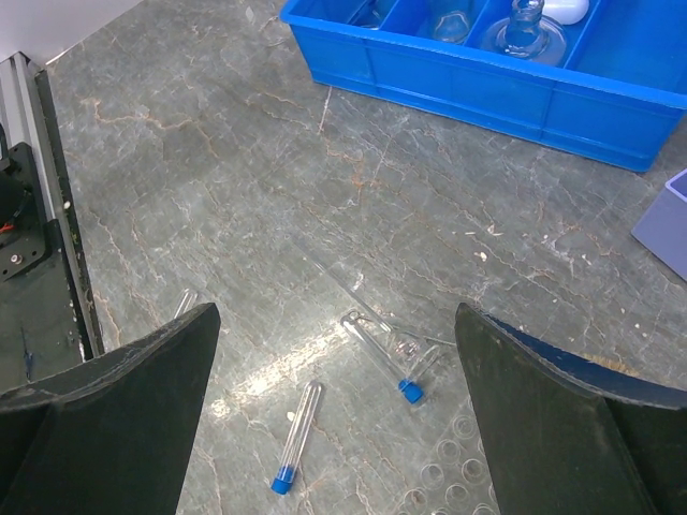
Would shifting the gripper slightly leftward, as seen by the camera, bring it nearer to the blue-capped test tube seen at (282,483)?
[A] no
[B] yes
Answer: B
If the next step is backing off from the blue-capped test tube, which way, left or right in the camera image, should the gripper head?
[A] left
[B] right
Answer: B
Does the left half of the photo contain more or less of the blue plastic bin seen at (612,104) than the right half?
[A] less
[B] more
Answer: A
